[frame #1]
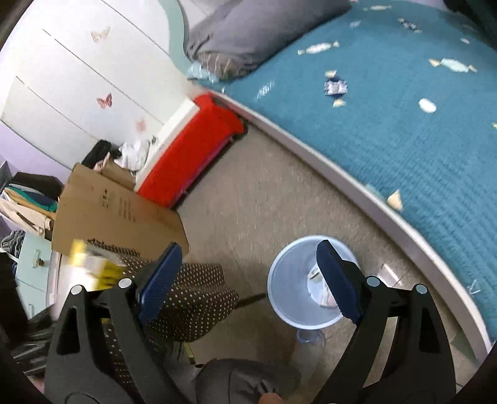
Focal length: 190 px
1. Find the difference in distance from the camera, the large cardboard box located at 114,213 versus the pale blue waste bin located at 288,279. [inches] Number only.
9.5
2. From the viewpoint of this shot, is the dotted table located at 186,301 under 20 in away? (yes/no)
Yes.
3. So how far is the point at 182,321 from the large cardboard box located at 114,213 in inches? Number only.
30.2
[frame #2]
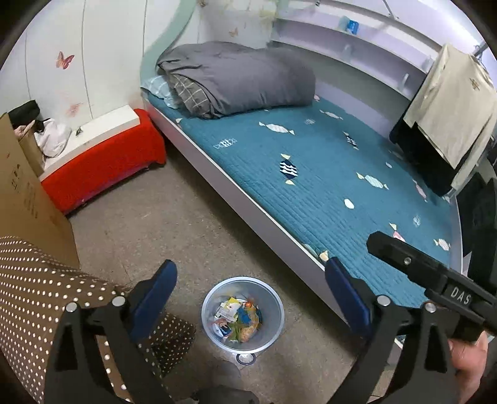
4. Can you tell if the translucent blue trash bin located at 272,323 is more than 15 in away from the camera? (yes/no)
Yes.
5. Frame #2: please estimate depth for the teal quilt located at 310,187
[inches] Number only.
24.3
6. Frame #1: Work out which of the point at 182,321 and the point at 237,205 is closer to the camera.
point at 182,321
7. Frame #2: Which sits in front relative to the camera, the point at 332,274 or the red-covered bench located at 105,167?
point at 332,274
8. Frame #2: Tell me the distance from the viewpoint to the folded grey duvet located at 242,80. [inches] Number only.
29.1
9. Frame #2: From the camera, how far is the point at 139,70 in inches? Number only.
32.9
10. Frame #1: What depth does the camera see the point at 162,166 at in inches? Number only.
43.1
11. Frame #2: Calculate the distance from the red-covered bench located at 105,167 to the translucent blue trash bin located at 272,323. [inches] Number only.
43.6
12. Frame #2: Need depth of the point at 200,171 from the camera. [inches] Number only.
31.1
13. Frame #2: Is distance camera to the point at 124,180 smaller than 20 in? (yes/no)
No.
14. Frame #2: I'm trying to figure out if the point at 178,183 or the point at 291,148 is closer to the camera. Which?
point at 291,148
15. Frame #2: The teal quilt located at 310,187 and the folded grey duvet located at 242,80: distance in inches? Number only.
22.7
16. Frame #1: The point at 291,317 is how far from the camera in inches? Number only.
16.4
